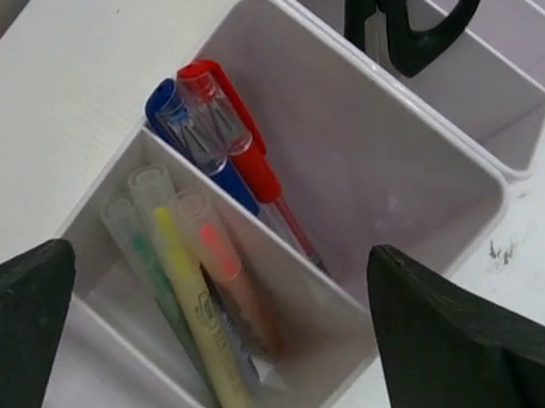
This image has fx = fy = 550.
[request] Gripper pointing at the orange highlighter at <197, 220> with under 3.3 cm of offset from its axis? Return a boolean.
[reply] True
